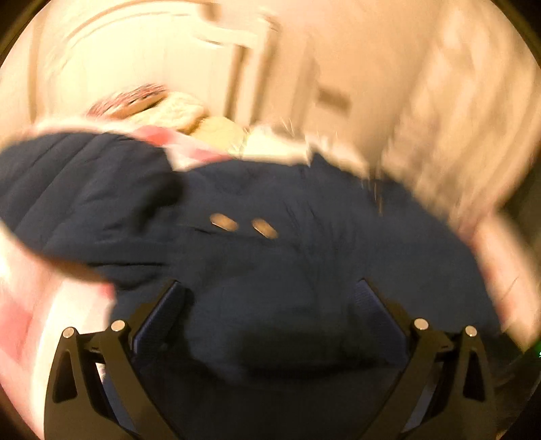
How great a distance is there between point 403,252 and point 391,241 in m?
0.019

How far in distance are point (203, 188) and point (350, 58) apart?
0.949 m

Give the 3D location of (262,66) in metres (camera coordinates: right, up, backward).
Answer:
(-0.027, 0.665, -0.707)

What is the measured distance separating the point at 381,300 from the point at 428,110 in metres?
0.864

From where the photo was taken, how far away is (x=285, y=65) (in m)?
0.730

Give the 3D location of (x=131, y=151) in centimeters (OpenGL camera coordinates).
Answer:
(-14.1, 7.3, -17.0)

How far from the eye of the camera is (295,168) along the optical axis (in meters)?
0.283

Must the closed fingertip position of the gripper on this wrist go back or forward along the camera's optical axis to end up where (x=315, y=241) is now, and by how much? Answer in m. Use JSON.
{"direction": "forward", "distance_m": 0.043}

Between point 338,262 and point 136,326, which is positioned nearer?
point 136,326

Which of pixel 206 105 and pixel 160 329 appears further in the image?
pixel 206 105

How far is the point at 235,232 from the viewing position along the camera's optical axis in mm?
158

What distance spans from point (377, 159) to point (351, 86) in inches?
17.52

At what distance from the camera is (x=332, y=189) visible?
264mm

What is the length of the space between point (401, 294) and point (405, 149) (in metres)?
0.759

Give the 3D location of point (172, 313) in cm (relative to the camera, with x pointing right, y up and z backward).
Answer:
(-5.0, -4.6, -9.1)

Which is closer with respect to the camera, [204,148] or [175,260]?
[175,260]

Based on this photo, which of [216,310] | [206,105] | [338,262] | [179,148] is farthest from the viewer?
[206,105]

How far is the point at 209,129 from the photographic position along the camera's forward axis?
738 millimetres

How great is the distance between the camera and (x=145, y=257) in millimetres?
129

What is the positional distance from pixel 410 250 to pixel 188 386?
9.35 inches

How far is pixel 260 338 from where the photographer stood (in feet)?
0.349

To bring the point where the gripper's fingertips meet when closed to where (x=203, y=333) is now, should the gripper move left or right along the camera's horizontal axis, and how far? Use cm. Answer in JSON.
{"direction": "left", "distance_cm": 3.7}

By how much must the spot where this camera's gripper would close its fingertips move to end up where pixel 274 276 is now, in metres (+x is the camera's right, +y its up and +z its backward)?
(0.004, -0.002, -0.009)

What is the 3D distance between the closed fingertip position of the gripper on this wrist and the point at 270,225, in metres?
0.051

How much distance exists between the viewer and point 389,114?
83.6cm

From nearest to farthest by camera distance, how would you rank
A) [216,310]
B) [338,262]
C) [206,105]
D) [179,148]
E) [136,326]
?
[136,326], [216,310], [338,262], [179,148], [206,105]

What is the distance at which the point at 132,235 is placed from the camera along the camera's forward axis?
132 millimetres
